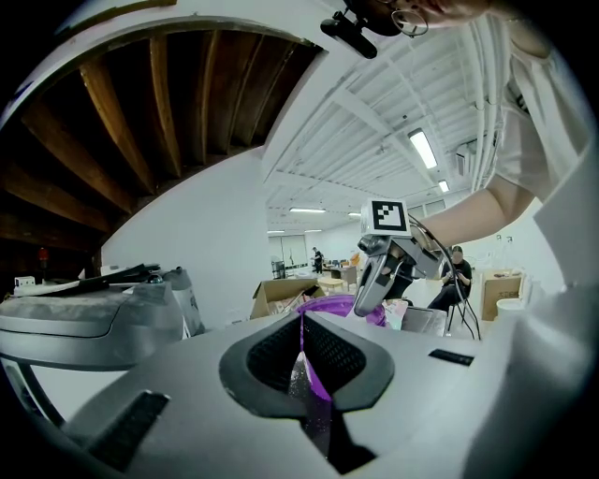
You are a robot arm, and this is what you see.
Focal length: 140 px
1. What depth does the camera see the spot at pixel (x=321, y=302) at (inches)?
12
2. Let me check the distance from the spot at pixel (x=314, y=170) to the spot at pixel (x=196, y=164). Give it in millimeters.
1902
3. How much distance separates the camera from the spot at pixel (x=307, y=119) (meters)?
1.10
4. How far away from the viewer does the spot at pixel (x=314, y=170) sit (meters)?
2.41
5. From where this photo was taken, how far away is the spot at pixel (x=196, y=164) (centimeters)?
107
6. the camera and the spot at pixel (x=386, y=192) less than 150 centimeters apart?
No
